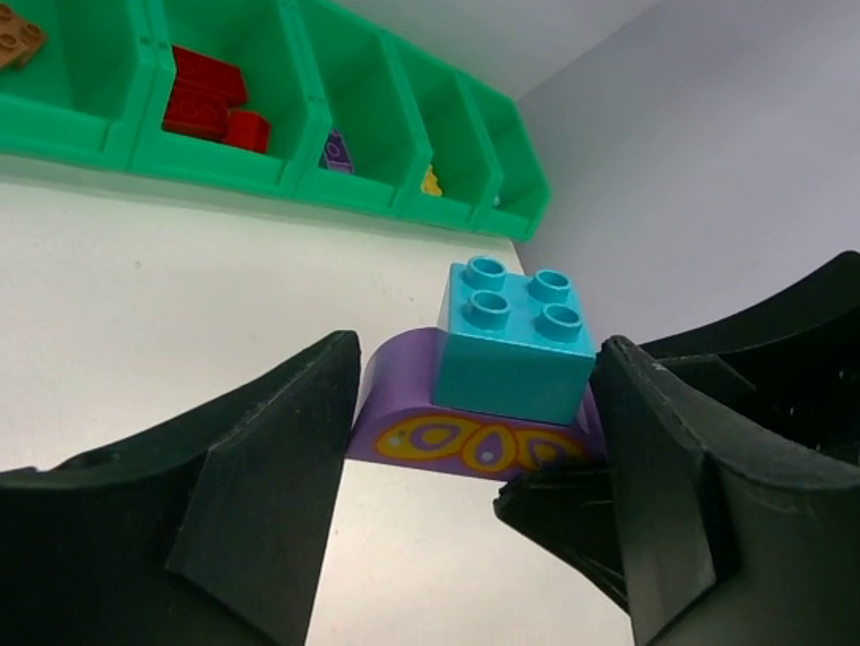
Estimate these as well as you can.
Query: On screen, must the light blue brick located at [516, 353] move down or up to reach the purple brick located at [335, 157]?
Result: up
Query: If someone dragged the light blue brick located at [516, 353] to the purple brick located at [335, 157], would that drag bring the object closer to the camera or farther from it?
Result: farther
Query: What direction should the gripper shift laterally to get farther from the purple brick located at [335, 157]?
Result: right
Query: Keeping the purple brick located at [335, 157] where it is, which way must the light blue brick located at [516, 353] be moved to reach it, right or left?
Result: left
